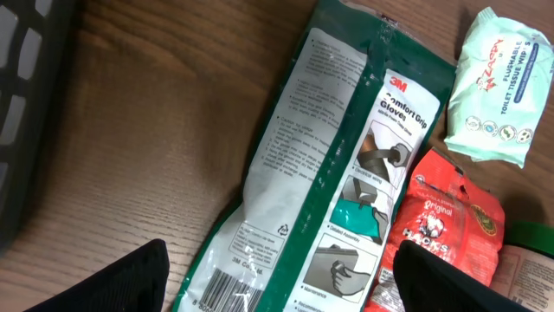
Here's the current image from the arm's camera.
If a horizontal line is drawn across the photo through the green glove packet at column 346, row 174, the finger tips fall below it.
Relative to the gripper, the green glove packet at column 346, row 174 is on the right.
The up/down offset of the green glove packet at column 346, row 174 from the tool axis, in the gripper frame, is 3 cm down.
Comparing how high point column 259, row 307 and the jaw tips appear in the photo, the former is lower.
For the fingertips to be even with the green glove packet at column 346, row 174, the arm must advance 11 cm.
